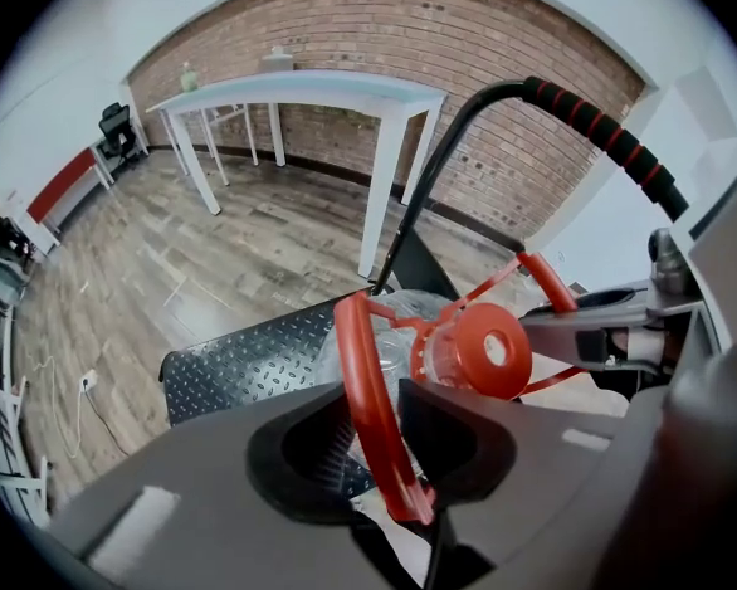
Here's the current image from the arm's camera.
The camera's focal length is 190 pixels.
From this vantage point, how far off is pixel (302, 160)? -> 1238 mm
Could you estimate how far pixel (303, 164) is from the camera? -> 1261 mm
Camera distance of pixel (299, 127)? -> 1028 mm
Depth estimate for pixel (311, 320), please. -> 597 mm
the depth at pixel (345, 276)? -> 886 mm
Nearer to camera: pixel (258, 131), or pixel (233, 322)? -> Pixel (233, 322)
